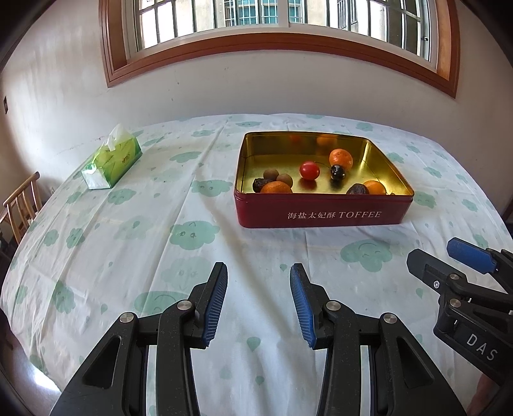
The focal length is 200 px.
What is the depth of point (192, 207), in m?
0.266
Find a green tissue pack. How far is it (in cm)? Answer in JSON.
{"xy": [120, 152], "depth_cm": 33.2}
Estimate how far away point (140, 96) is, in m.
0.610
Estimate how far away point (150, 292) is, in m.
0.178
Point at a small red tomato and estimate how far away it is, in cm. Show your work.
Location: (308, 171)
Edges: (302, 163), (316, 178)
Size in the image = √((316 - 302)² + (178 - 163)²) = 21 px
Physical size ≈ 3.1 cm
Depth = focal length × physical size / size in the image = 200 × 3.1 / 21 = 29.5 cm
